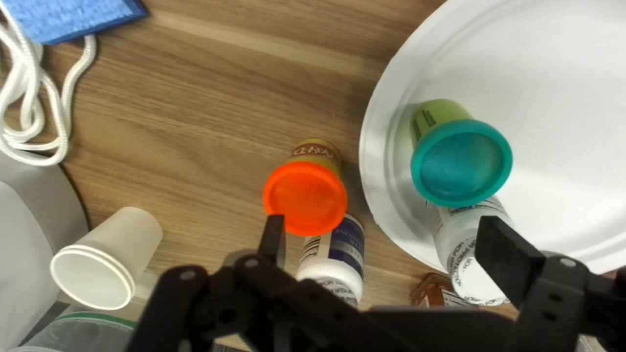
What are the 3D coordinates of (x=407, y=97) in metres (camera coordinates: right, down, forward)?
(0.055, -0.049, 0.214)

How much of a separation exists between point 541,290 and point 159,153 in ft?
0.854

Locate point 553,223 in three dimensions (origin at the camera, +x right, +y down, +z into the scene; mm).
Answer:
(169, 32, 254)

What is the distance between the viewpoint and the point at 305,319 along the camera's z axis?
0.275 feet

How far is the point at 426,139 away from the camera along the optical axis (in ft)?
0.594

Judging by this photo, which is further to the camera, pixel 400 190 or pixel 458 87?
pixel 400 190

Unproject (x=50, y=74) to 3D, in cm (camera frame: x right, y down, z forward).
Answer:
(-18.7, -7.4, 25.4)

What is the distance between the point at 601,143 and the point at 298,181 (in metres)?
0.190

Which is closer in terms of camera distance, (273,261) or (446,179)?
(273,261)

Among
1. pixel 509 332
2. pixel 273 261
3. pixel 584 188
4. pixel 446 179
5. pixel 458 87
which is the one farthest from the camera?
pixel 584 188

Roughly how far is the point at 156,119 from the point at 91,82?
5.0cm

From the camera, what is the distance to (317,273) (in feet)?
0.749

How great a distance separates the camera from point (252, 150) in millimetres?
264

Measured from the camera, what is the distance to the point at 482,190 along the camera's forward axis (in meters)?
0.190

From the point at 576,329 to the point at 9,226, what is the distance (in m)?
0.322

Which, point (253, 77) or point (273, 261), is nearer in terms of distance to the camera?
point (273, 261)

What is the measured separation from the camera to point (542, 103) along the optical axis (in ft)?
0.710

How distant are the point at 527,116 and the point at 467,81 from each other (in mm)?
45

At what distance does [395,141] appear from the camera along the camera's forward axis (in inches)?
9.14

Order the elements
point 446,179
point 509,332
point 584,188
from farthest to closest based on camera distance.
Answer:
point 584,188 → point 446,179 → point 509,332

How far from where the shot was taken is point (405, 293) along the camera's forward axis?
12.42 inches

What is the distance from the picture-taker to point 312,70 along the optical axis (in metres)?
0.227

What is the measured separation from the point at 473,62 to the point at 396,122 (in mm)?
55
